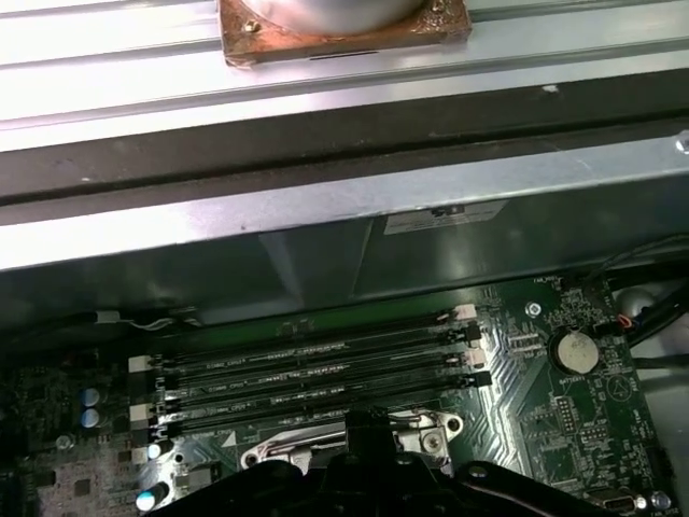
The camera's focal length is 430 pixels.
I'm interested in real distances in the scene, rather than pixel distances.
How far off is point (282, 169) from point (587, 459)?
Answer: ~20.9 centimetres
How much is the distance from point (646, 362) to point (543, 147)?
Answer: ~21.0 centimetres
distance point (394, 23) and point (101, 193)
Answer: ~25.8 centimetres
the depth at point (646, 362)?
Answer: ~22.1 centimetres
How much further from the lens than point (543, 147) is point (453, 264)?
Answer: ~9.4 centimetres
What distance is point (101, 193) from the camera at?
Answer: ~6.4 centimetres
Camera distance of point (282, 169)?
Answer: ~6.6 centimetres
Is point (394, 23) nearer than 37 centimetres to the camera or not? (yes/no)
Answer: yes
